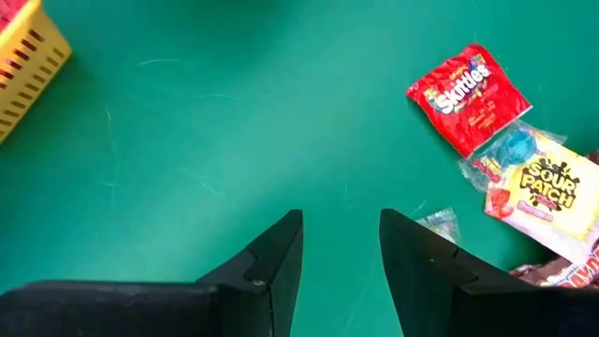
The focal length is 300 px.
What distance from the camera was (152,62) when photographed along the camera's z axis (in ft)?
0.743

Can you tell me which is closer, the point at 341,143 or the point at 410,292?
the point at 410,292

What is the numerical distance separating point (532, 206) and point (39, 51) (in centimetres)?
35.7

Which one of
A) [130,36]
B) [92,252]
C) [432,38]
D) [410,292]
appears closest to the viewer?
[410,292]

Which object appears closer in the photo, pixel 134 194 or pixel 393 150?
pixel 134 194

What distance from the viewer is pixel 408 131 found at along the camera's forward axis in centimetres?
24.3

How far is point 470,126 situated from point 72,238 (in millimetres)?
306

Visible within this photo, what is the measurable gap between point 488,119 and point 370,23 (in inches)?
4.91

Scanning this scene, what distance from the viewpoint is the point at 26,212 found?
0.672ft

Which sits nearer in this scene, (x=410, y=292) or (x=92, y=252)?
(x=410, y=292)

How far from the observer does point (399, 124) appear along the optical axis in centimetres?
24.2

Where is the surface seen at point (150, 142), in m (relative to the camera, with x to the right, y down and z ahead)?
(-0.110, -0.021, 0.219)

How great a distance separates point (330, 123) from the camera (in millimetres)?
236

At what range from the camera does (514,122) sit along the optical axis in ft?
0.826

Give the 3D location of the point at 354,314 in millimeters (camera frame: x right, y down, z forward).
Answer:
(38, 104, 221)

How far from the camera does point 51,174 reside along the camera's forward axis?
20.9 centimetres

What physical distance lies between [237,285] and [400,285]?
0.050m

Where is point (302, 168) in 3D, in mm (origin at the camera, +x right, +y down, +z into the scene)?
(1, -2, 229)

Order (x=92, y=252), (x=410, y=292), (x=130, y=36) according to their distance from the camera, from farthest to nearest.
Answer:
1. (x=130, y=36)
2. (x=92, y=252)
3. (x=410, y=292)

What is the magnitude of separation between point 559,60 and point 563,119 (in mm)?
54

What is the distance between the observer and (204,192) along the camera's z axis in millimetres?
219

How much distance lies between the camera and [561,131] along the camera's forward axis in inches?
10.17

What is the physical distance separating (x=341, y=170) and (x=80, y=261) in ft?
0.636
